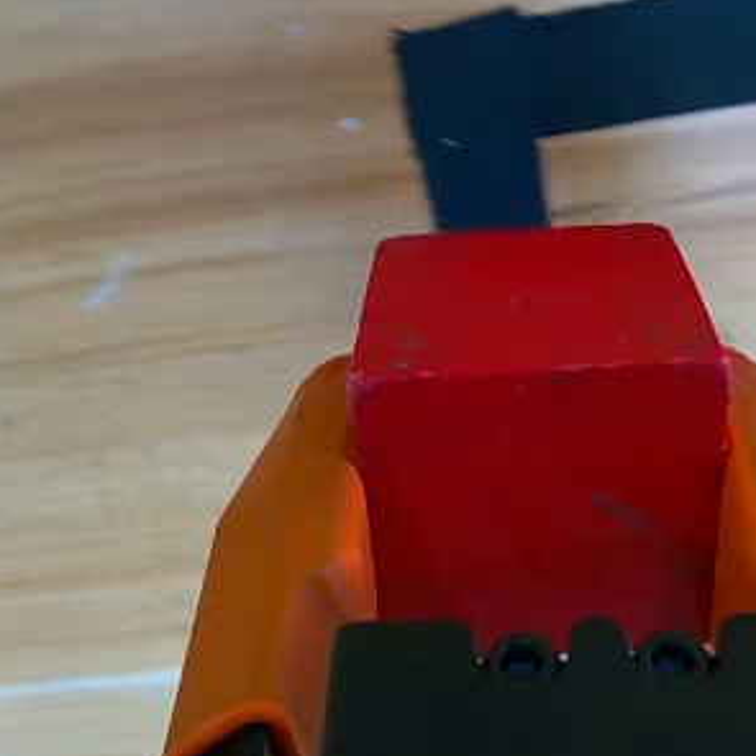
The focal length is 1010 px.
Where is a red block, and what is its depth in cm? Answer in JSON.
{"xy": [539, 380], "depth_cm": 10.4}
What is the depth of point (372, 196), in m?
0.169
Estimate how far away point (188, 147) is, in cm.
16.5
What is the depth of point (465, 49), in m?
0.157
